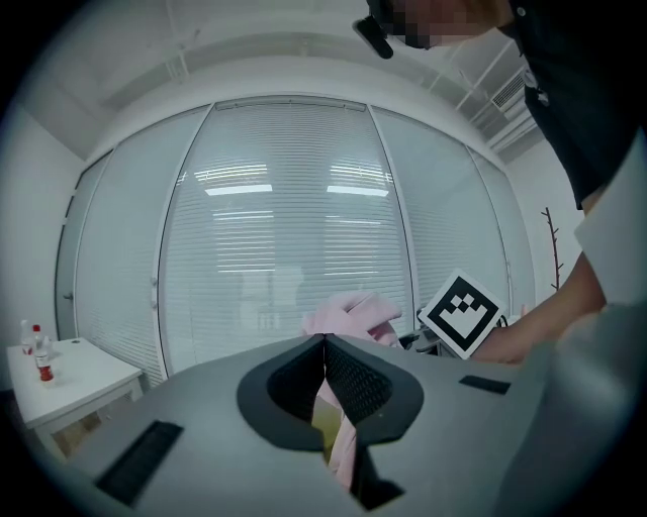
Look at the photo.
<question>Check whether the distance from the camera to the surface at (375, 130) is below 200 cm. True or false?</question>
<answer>True</answer>
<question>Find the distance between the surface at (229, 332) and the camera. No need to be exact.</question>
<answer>48 cm</answer>
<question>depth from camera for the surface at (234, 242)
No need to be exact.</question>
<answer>54 cm</answer>
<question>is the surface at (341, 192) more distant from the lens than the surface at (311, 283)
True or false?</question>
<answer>True</answer>
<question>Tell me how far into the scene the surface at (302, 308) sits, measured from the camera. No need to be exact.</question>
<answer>54 cm</answer>
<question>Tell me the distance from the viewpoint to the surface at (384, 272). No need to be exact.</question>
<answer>61 cm</answer>
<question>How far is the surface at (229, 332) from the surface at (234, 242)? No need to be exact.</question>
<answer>34 cm</answer>
